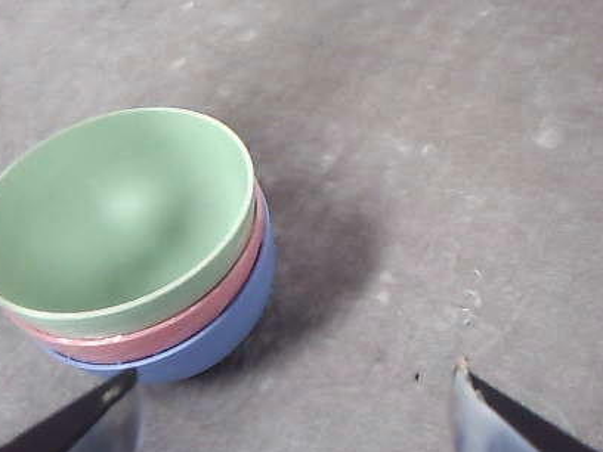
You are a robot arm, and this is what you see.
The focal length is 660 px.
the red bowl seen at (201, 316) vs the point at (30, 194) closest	The red bowl seen at (201, 316).
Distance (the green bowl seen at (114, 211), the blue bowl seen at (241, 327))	128 millimetres.
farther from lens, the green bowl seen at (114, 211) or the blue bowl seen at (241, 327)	The green bowl.
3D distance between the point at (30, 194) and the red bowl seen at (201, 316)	137 millimetres.
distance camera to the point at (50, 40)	665 millimetres.
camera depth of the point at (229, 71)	565 millimetres.
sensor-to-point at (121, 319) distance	300 millimetres.
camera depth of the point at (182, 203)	426 millimetres.
